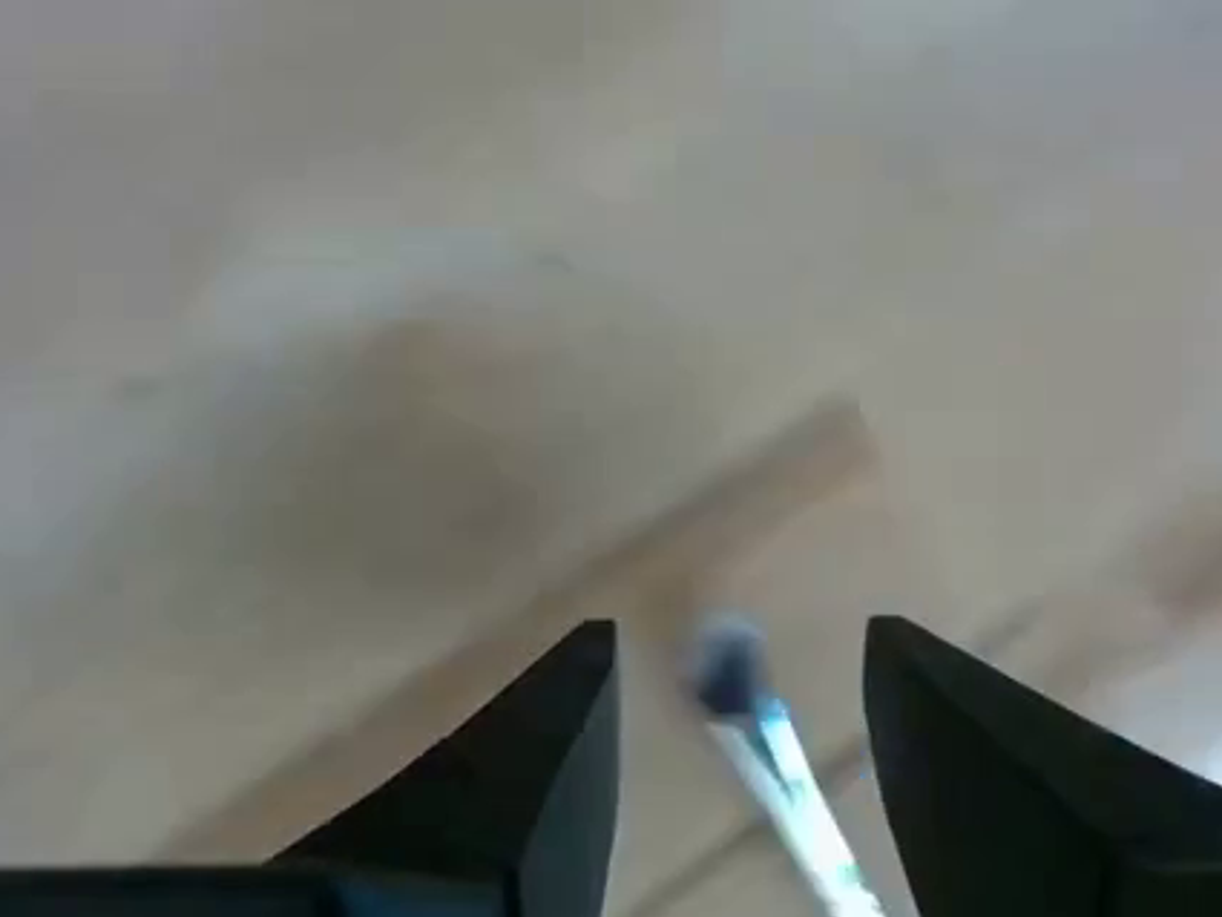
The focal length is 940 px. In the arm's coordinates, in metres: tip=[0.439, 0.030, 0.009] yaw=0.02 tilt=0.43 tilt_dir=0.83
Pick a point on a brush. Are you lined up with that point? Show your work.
Brush: pixel (769, 771)
Spot straight below the gripper: (704, 636)
Offset right in the image ≈ 0.010 m
Offset up in the image ≈ -0.020 m
Image right, in the arm's axes = (cos(yaw), sin(yaw)) = (cos(0.02), sin(0.02)) = (1.000, 0.020)
Image up, in the arm's axes = (-sin(yaw), cos(yaw)) = (-0.020, 1.000)
Move = offset right * image right + offset up * image up = 0.010 * (1.000, 0.020) + (-0.020) * (-0.020, 1.000) = (0.010, -0.020) m
New position = tip + move = (0.439, 0.030) + (0.010, -0.020) = (0.449, 0.010) m
Length of the move = sqrt(0.010^2 + (-0.020)^2) = 0.022 m
Lined up (within 0.02 m)? 0.022 >= 0.02, so no
